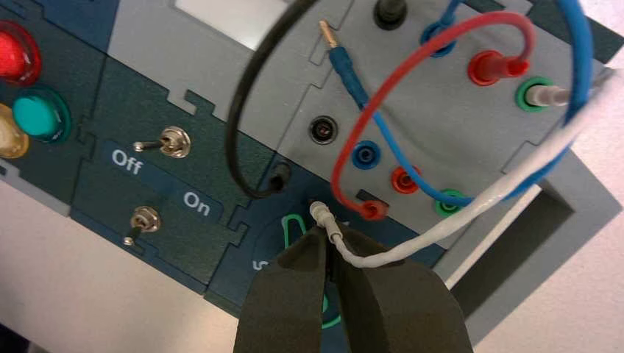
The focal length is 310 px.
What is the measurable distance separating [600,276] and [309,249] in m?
0.26

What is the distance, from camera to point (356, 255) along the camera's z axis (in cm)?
9.5

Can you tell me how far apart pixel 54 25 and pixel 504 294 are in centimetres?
26.4

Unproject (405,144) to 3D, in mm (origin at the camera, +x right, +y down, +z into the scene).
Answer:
(44, -15, 142)

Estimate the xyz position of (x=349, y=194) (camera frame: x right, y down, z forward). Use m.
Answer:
(0.021, 0.008, 0.155)

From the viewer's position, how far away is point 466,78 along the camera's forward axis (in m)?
0.13

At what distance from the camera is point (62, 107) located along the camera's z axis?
0.552 feet

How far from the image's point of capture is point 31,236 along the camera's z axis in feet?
1.07

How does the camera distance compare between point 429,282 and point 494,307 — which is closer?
point 429,282

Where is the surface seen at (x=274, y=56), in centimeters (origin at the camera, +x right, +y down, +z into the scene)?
(-1.5, -5.5, 14.1)

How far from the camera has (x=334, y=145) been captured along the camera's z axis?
149mm

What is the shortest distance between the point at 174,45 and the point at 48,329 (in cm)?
41.8

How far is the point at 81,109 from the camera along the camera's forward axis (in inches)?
6.62

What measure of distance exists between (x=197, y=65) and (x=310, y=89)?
0.06 metres

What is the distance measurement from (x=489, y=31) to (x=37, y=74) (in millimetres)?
220

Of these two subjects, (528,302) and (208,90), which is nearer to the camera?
(208,90)

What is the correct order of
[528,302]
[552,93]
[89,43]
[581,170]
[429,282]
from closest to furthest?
[429,282]
[552,93]
[581,170]
[89,43]
[528,302]

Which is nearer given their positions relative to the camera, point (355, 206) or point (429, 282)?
point (429, 282)

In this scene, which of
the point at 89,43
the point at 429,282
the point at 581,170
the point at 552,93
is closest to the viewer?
the point at 429,282

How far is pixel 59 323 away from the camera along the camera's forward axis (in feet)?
1.20

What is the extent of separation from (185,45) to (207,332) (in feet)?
0.95

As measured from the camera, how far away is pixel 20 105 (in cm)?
16.4

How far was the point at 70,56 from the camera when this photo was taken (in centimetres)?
15.9
